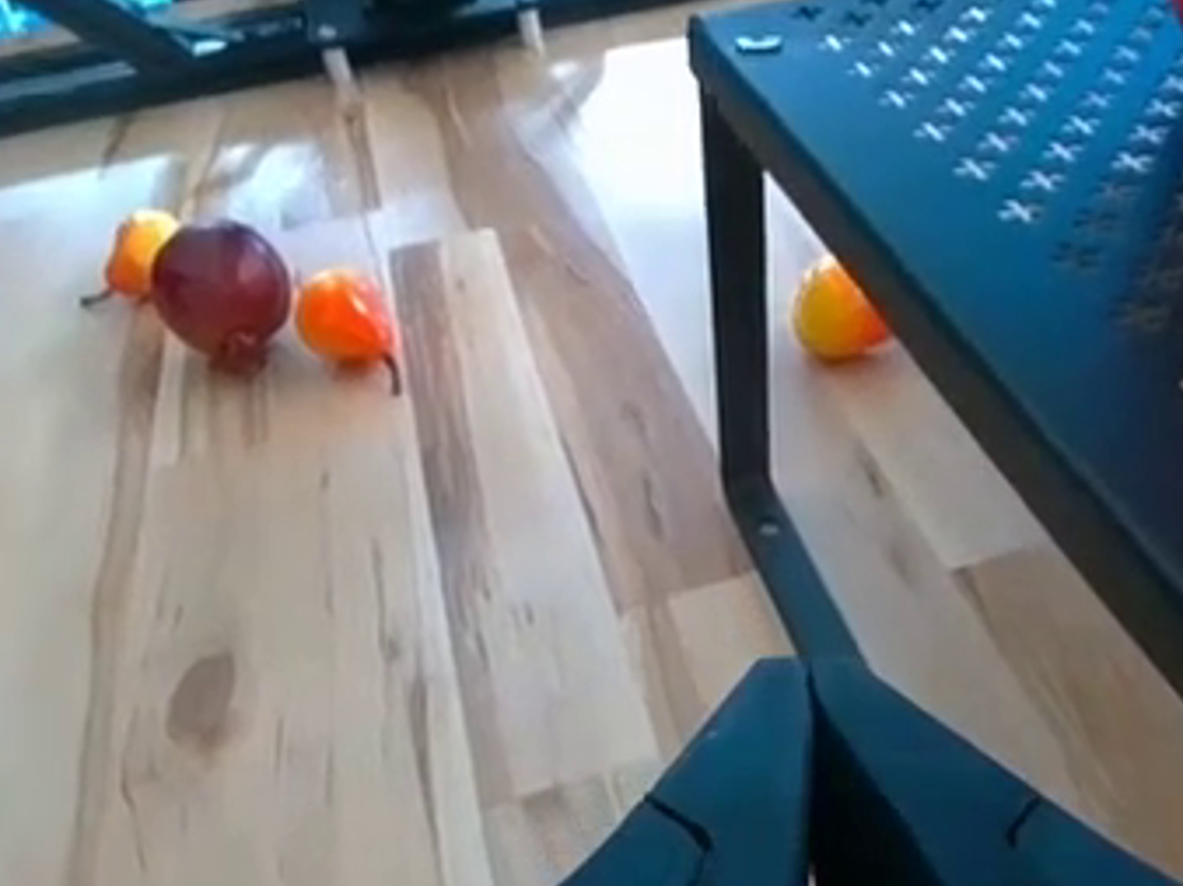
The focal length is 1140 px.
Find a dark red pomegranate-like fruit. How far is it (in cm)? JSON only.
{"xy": [218, 267], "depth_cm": 38.9}
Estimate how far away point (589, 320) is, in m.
0.416
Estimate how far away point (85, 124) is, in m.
0.608
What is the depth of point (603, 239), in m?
0.460
